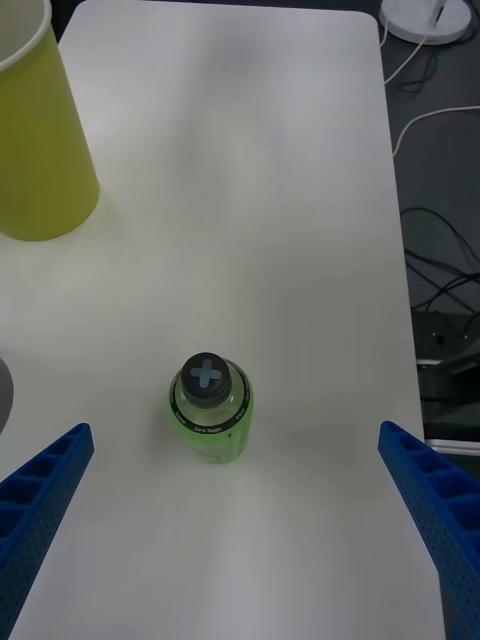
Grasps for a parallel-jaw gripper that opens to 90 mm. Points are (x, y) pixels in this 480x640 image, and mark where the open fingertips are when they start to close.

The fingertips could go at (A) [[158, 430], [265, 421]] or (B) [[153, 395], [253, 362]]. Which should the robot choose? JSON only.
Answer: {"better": "B", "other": "slips"}

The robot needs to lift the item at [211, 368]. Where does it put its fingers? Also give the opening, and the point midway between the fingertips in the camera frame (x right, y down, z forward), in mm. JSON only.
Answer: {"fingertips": [[157, 406], [262, 395]], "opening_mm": 69, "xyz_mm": [-19, 52, 260]}

